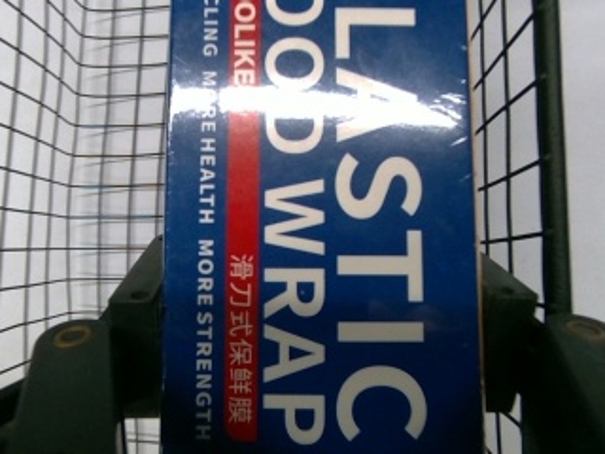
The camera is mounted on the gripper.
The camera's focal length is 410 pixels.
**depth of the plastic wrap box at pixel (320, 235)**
5.8cm

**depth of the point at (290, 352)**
5.7cm

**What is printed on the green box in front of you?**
The box is blue, not green; it reads "FOOD WRAP", among other text.

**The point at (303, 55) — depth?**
5.9cm

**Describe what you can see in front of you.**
A blue box of plastic food wrap with large white lettering and a red stripe fills the middle of the view. Dark wire mesh is visible on both sides of it against a pale background. Black gripper parts show at the lower left and right edges.

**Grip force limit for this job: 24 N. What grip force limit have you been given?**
24 N

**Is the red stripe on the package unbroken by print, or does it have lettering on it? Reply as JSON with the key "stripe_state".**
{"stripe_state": "has lettering on it"}

